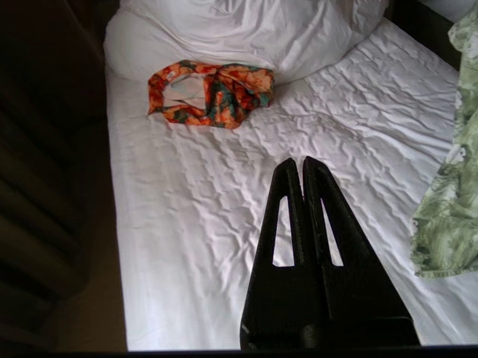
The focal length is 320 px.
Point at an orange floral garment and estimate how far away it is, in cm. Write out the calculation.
Location: (236, 83)
Edge pixels: (208, 124), (212, 65)
Apparent size = sqrt((212 - 208)^2 + (124 - 65)^2) = 59 px
Real size: about 19.6 cm
Distance = focal length * real size / apparent size = 320 * 19.6 / 59 = 106.3 cm
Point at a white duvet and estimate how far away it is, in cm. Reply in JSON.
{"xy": [360, 116], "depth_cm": 98.6}
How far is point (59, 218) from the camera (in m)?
1.522
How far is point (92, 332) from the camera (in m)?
1.329
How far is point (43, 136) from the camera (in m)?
1.667
